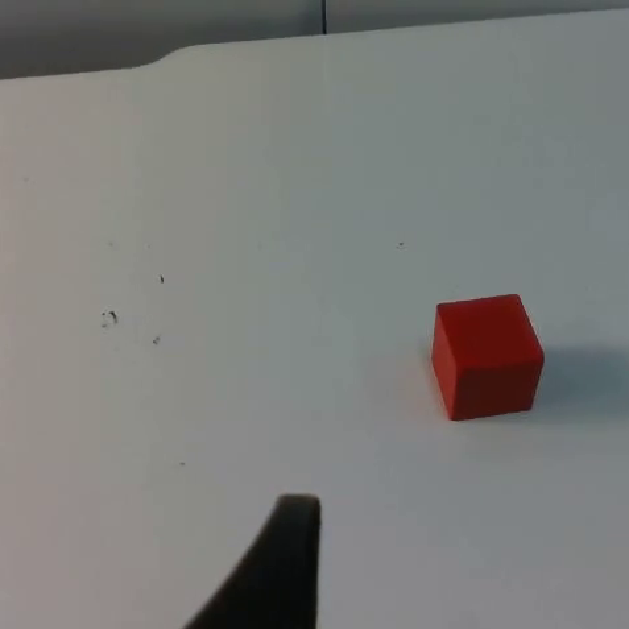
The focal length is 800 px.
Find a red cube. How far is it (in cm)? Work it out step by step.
Pixel: (487, 347)
Opposite edges: (479, 299), (495, 414)
Apparent size = √((495 − 479)² + (414 − 299)²) = 116 px
True size ≈ 6.7 cm
Depth = focal length × true size / apparent size = 800 × 6.7 / 116 = 46.2 cm
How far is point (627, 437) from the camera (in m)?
0.459
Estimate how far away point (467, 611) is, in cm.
39.4
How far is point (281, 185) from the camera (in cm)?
60.8
